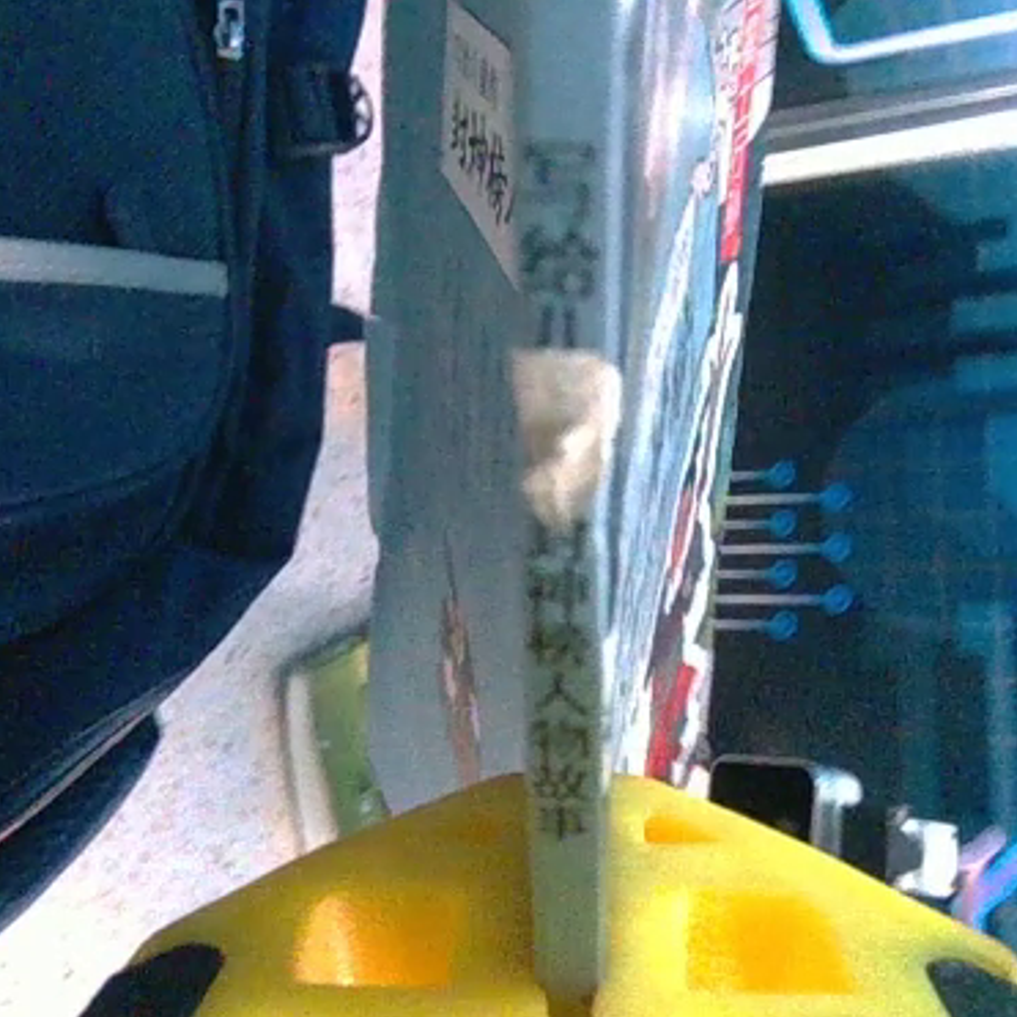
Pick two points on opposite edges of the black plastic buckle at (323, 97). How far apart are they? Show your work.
Real span ≈ 3.1 cm
Edges: (323, 64), (323, 157)
Apparent span = 157 − 64 = 93 px
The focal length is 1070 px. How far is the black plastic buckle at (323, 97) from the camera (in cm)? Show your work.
Depth = focal length × real span ÷ apparent span = 1070 × 3.1 ÷ 93 = 35.7 cm
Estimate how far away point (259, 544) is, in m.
0.308
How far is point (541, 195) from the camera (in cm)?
5.4
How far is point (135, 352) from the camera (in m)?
0.267
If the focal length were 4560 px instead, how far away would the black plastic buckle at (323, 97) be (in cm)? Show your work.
Depth = focal length × real span ÷ apparent span = 4560 × 3.1 ÷ 93 = 152.0 cm
